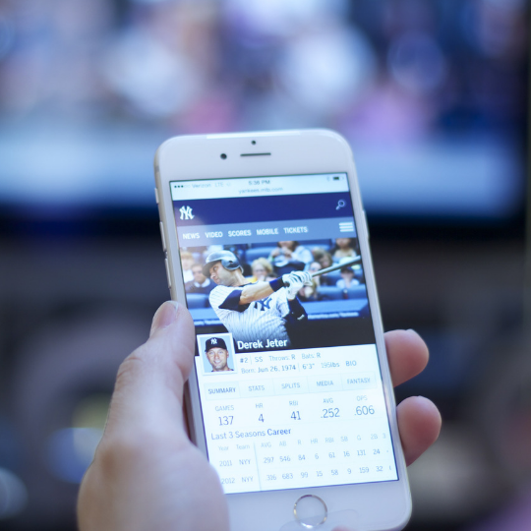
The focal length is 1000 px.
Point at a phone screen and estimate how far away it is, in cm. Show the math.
Position in the image: (282, 332)
Opposite edges: (250, 179), (315, 486)
Span in the image = √((315 - 250)² + (486 - 179)²) = 314 px
Physical span ≈ 10.0 cm
Depth = focal length × physical span / span in the image = 1000 × 10.0 / 314 = 31.8 cm
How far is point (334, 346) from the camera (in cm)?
32.1
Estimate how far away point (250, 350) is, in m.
0.32
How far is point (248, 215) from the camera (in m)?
0.33
